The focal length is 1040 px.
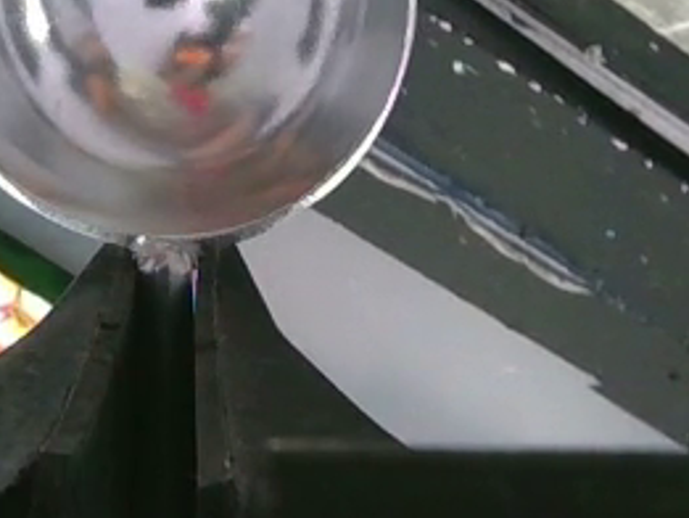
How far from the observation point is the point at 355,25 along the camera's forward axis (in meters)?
0.118

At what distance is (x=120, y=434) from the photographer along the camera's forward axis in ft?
0.267

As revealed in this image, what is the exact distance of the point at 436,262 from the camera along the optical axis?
38.8 centimetres

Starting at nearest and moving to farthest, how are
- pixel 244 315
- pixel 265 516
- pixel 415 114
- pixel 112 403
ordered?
pixel 265 516 < pixel 112 403 < pixel 244 315 < pixel 415 114

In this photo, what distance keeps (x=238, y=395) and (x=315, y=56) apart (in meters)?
0.045

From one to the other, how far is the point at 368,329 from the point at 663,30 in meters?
0.228

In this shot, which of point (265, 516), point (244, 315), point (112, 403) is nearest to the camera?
point (265, 516)

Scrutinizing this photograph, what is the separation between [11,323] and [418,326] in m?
0.249

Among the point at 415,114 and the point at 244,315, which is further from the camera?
the point at 415,114

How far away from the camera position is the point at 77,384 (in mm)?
90

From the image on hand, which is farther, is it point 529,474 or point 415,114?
point 415,114

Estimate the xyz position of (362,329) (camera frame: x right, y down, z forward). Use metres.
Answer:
(0.007, 0.030, 0.465)

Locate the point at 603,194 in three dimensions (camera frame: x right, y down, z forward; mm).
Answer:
(77, -20, 327)

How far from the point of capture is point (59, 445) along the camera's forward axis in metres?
0.076

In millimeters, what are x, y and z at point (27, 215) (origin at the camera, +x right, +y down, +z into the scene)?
(-148, -20, 472)

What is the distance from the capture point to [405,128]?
0.328 m

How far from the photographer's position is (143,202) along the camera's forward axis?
0.121m

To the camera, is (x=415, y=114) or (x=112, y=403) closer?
(x=112, y=403)

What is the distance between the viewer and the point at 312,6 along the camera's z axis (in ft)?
0.380

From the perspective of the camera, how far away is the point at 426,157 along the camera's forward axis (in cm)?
33.9

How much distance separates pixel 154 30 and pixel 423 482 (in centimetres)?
8.9

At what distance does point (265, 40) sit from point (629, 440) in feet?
1.276

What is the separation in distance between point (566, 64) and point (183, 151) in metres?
0.197
